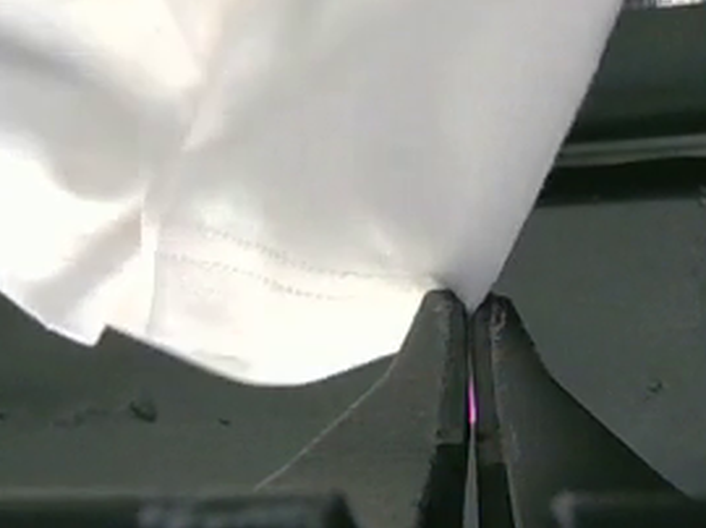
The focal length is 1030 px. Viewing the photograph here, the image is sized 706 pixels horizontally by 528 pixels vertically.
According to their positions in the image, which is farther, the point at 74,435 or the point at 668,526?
the point at 74,435

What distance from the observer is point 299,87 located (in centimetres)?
18.7

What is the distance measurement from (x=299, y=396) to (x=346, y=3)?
11.5 centimetres

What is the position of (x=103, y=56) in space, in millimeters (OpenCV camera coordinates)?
(-48, -40, 203)

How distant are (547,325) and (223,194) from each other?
0.083 meters

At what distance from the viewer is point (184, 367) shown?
267mm

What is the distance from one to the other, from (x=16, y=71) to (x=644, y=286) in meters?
0.137

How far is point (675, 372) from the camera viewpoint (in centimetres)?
23.5

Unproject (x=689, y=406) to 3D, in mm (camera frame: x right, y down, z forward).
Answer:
(81, 34, 241)

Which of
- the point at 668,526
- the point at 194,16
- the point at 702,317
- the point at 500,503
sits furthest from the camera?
the point at 702,317

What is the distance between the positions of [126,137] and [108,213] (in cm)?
1.6

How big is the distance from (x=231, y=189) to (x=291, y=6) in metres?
0.036

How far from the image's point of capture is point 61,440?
29.6cm

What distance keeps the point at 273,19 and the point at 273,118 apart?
0.018 meters

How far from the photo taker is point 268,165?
7.48 inches

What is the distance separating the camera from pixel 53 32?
0.203 metres

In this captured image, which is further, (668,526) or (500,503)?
(500,503)

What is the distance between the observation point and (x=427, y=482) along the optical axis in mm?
85

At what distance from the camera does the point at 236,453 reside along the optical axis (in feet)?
0.933

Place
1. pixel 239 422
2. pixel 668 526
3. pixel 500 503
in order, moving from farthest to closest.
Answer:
pixel 239 422
pixel 500 503
pixel 668 526

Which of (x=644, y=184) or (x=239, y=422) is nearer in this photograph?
(x=644, y=184)

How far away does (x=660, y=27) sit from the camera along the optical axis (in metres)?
0.185

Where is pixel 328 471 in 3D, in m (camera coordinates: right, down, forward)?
(-0.002, 0.017, 0.087)
